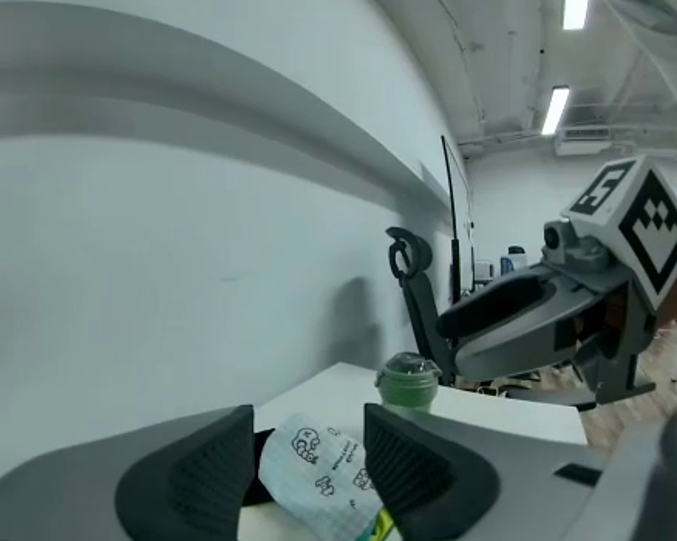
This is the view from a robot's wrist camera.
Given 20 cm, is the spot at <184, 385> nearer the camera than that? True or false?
False.
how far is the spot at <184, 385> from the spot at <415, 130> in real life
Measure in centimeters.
Approximately 160.5 cm.
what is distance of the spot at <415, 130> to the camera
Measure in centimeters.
Approximately 129.2 cm.
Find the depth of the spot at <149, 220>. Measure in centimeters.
Approximately 34.4 cm.
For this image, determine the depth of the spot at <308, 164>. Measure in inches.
Approximately 28.4 in.
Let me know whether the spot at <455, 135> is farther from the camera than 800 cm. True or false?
False.
